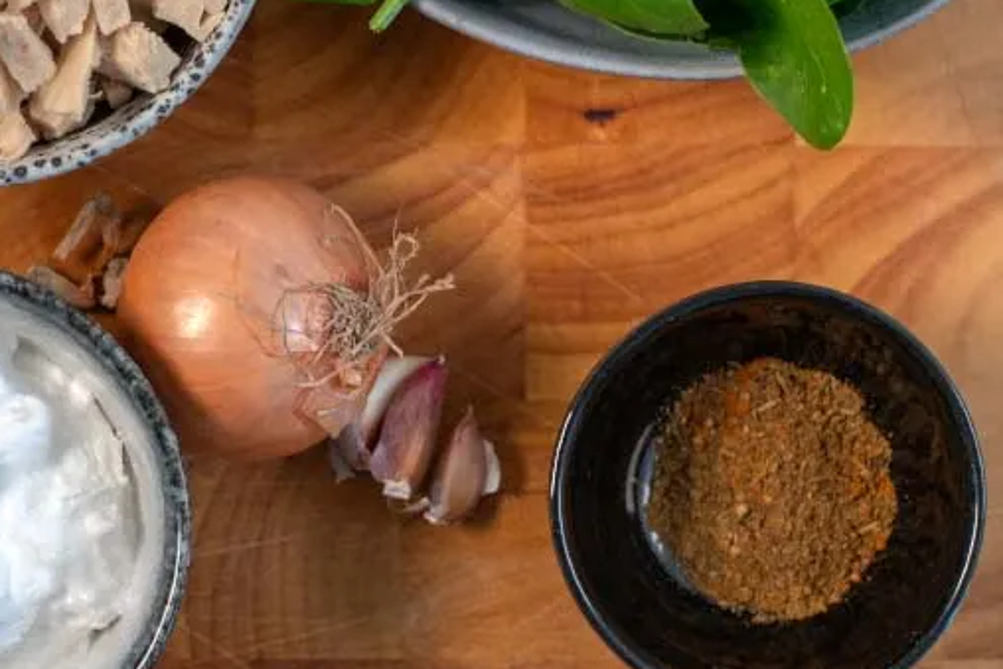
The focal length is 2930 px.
What's the end-to-end length of the garlic clove @ (409, 433)? Measure in centimetres. Return JSON.
Answer: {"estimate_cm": 3.7}
How much jaw opening does the yellow onion @ (259, 314) require? Measure in centimetres. Return JSON.
Answer: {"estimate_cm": 6.7}
Estimate how far from the lens the small black bowl @ (686, 614) is. Measure in centimetres. Return JSON.
Answer: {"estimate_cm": 73.9}
